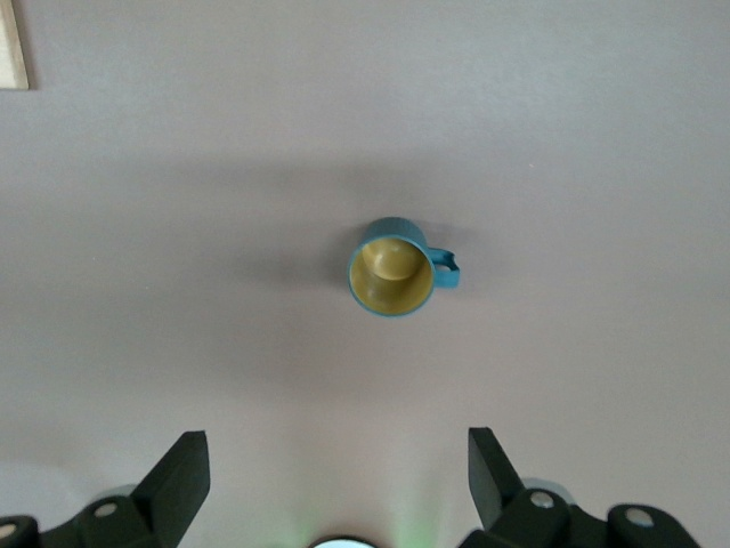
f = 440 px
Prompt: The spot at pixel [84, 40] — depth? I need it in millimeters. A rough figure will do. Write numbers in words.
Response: Four hundred sixty-one millimetres.

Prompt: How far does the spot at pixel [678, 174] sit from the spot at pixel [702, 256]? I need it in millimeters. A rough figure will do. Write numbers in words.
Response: Ninety-six millimetres.

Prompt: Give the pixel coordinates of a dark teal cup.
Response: [392, 266]

